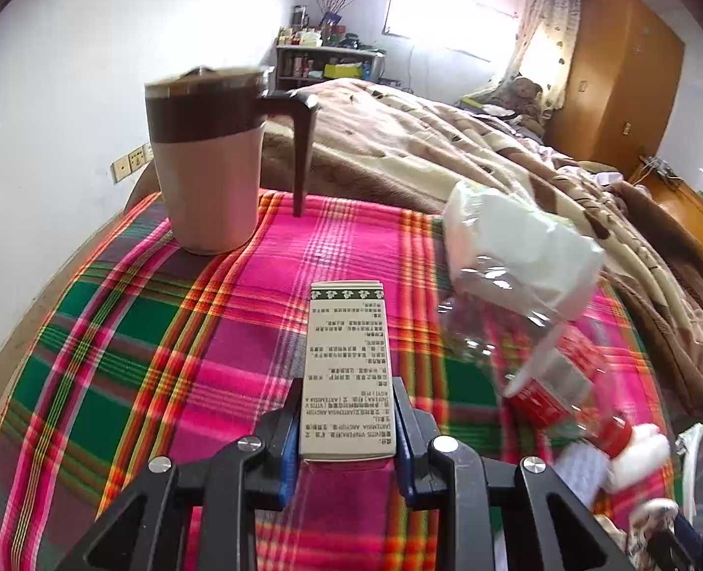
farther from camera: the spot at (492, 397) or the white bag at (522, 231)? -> the white bag at (522, 231)
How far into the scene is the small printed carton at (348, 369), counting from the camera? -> 0.10 m
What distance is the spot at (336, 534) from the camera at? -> 0.10 m
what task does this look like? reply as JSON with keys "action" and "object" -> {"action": "pick up or move", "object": "small printed box"}
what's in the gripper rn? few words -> a small printed box
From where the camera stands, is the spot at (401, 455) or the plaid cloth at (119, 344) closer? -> the spot at (401, 455)
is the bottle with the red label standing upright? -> No, the bottle with the red label is lying on its side.
